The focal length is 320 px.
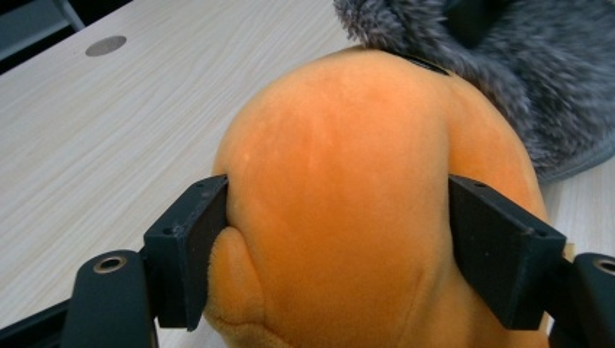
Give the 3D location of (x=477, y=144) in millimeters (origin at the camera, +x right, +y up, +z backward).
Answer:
(52, 9, -95)

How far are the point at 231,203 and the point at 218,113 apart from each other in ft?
0.62

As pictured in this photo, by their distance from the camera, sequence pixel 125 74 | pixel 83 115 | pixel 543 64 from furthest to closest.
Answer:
pixel 125 74, pixel 83 115, pixel 543 64

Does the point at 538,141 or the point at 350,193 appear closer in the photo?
the point at 350,193

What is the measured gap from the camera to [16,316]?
170 mm

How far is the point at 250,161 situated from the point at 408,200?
0.143 feet

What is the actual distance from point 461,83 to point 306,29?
262 mm

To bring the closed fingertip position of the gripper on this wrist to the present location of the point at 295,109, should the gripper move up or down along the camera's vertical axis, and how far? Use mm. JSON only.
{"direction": "up", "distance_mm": 25}

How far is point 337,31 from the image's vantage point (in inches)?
12.81

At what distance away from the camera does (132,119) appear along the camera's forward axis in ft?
0.90

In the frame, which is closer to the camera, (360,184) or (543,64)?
(360,184)

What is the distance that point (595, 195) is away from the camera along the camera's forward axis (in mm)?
171

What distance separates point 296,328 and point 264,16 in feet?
1.22

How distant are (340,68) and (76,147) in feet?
0.86

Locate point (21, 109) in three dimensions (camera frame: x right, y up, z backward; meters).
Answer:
(-0.285, 0.065, -0.311)

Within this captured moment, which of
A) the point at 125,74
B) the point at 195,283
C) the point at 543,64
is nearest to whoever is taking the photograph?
the point at 195,283

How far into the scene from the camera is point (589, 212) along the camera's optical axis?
165mm

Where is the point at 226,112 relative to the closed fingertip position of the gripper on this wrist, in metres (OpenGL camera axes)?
(-0.076, 0.059, -0.148)

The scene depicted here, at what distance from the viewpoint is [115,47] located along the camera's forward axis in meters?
0.38

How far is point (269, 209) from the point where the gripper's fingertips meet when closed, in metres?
0.04

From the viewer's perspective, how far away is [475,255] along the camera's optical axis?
82 mm

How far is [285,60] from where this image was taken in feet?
0.99

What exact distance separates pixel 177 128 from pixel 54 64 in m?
0.24

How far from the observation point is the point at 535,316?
7.0 centimetres

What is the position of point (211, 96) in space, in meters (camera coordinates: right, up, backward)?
(-0.086, 0.069, -0.279)

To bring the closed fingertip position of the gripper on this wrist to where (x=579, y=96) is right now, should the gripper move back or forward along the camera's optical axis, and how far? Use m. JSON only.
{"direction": "forward", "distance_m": 0.021}
